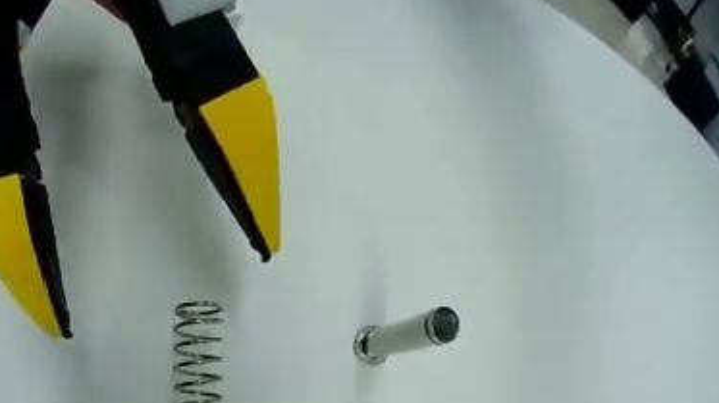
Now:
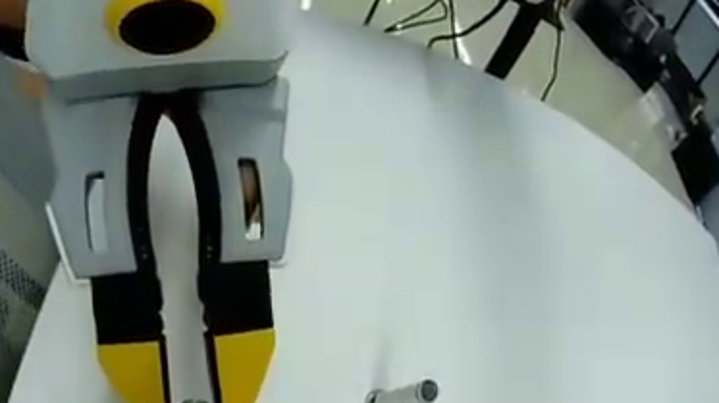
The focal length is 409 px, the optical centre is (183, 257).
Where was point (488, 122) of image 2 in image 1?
[477, 10]
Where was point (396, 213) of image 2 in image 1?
[377, 99]
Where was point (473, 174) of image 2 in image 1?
[467, 61]
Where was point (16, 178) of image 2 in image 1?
out of view
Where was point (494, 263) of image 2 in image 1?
[505, 161]
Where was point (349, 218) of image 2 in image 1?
[318, 105]
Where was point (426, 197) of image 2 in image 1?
[414, 82]
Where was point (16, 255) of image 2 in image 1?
out of view
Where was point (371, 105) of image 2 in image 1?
out of view
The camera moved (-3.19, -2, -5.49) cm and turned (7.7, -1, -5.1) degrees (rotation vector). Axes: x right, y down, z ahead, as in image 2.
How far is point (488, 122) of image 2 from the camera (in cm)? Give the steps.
Match in image 1: (477, 10)
Lens distortion: too large to triangulate
Depth by eye ≈ 31.0 cm
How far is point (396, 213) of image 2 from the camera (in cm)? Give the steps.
Match in image 1: (377, 99)
Lens distortion: too large to triangulate
Depth by eye ≈ 26.2 cm
